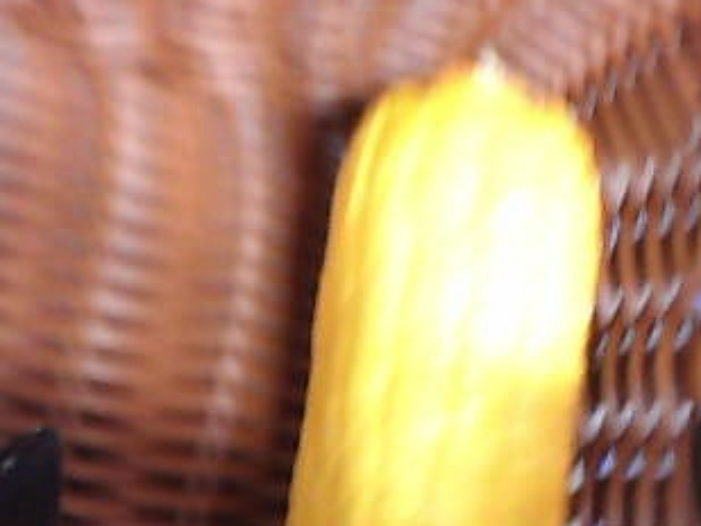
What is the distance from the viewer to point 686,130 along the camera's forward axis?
0.665 feet

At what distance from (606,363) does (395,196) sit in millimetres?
61

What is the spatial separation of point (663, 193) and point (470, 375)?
0.184 ft

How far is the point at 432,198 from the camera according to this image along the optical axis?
196mm

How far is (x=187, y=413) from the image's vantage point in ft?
0.693

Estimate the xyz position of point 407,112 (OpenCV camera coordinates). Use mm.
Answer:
(11, -30, 203)

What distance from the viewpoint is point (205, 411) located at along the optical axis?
0.212m

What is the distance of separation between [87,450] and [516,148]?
103 millimetres

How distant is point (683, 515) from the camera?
0.651 ft

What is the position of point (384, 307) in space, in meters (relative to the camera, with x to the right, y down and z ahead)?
(0.006, 0.008, 0.193)

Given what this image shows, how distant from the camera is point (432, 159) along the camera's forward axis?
19.8 centimetres

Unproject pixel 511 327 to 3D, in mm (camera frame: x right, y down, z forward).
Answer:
(30, 12, 193)

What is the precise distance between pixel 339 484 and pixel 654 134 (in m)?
0.095

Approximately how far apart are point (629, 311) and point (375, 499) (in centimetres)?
6.8

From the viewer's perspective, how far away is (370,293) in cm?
19.4

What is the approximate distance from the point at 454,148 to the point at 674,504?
3.21 inches

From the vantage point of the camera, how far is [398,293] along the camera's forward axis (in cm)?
19.3

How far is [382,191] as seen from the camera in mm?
198
